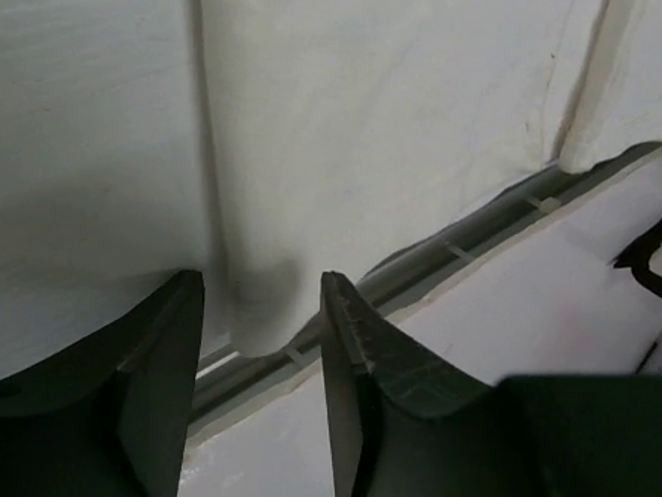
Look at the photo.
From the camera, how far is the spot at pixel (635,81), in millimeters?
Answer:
Maybe 250 mm.
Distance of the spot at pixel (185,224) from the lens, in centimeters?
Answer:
Looks like 13.3 cm.
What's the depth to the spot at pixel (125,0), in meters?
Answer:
That's 0.095 m.
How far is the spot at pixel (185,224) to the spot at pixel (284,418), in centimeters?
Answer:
I get 10.4 cm.
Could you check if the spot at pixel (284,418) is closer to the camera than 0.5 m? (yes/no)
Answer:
yes
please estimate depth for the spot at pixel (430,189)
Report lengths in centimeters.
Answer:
It's roughly 19.8 cm from the lens.
